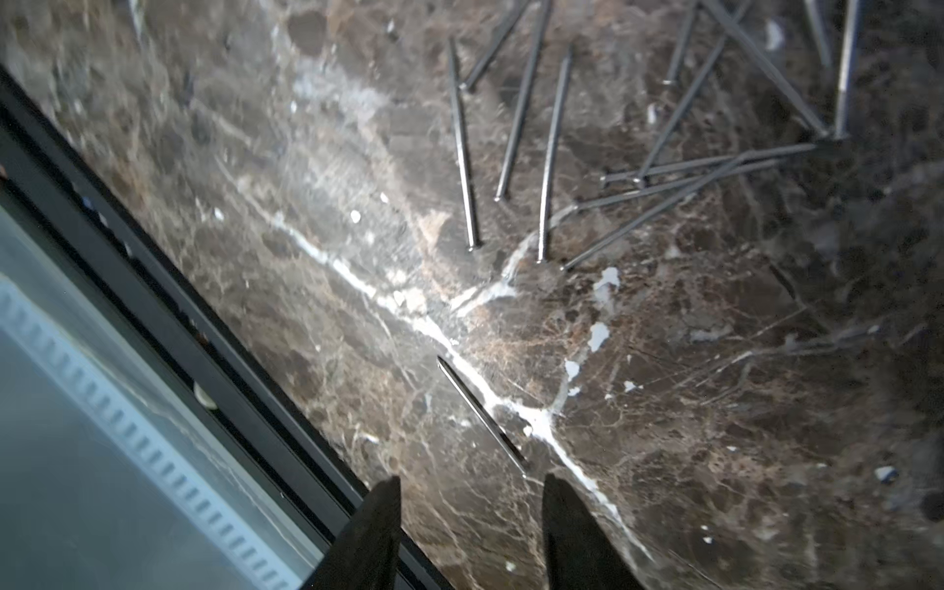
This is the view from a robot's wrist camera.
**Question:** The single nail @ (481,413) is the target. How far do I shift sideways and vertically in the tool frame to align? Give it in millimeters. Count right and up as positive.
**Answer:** (6, -36)

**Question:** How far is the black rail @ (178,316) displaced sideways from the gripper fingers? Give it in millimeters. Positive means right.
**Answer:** -165

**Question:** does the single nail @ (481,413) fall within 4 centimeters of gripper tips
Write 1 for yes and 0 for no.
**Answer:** 0

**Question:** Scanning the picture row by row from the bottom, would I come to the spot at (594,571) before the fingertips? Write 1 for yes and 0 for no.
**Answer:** 1

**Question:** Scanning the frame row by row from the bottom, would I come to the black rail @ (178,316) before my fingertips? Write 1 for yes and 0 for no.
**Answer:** 0

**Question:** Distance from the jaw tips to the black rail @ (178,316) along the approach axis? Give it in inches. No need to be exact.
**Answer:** 4

